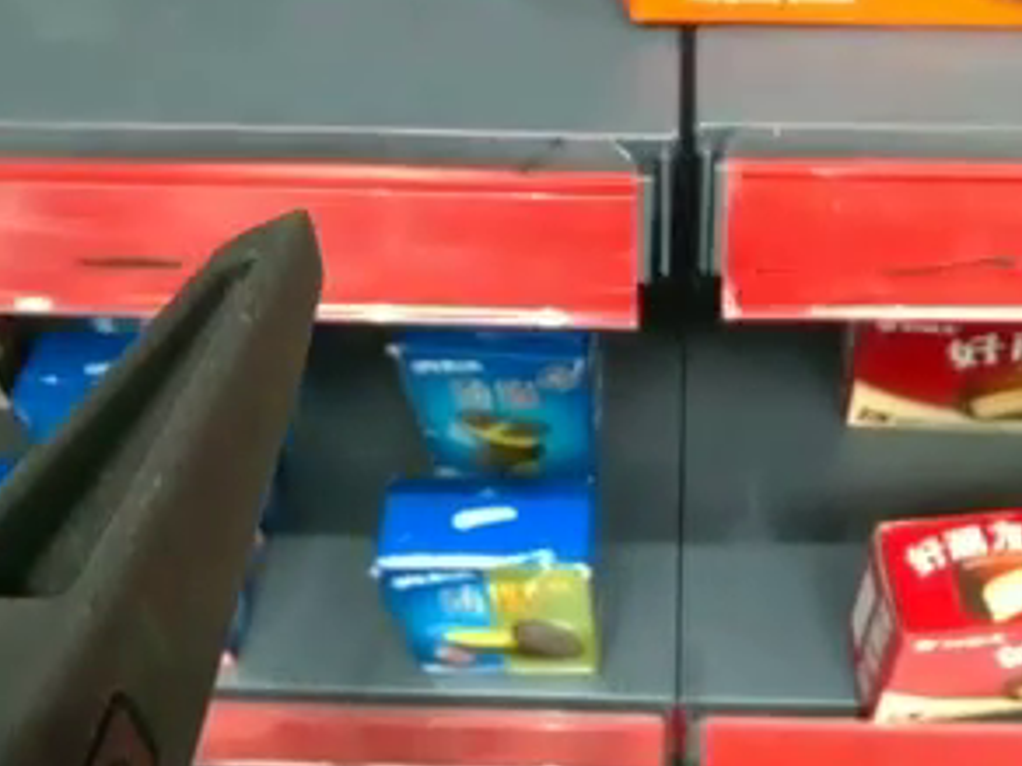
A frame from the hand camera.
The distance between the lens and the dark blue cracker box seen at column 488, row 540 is 50.1 centimeters.
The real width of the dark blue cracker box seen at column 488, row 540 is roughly 9.3 centimeters.
